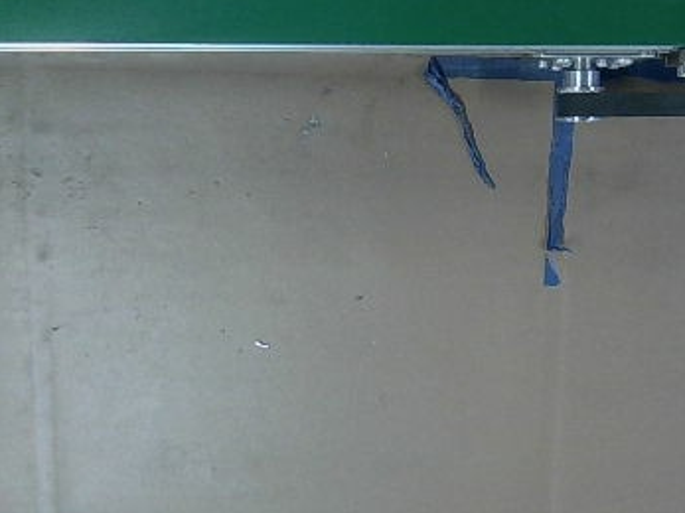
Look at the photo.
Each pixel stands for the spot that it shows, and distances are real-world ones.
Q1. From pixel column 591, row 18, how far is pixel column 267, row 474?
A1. Approx. 0.265 m

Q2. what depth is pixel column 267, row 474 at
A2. Approx. 0.460 m

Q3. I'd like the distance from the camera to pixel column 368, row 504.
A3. Approx. 0.457 m

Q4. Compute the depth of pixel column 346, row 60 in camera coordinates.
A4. Approx. 0.429 m

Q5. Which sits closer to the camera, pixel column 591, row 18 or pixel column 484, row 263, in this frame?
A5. Pixel column 591, row 18

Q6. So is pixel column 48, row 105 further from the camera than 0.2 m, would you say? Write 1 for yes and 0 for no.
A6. 1

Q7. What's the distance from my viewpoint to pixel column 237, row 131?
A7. Approx. 0.439 m

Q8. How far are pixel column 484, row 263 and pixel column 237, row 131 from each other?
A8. Approx. 0.132 m

